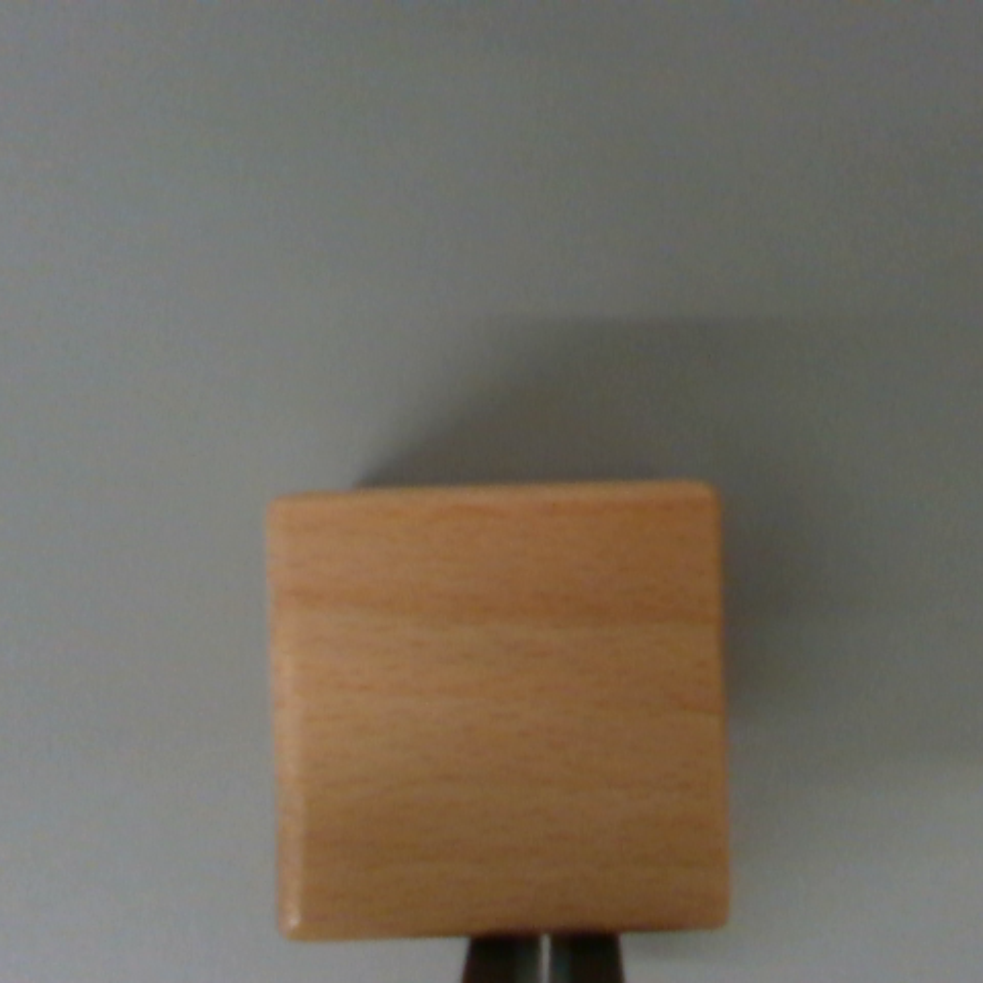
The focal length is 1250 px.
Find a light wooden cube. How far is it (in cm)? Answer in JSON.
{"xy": [496, 656], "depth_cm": 11.8}
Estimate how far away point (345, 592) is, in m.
0.118
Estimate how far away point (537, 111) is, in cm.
16.2
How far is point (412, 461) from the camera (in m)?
0.163
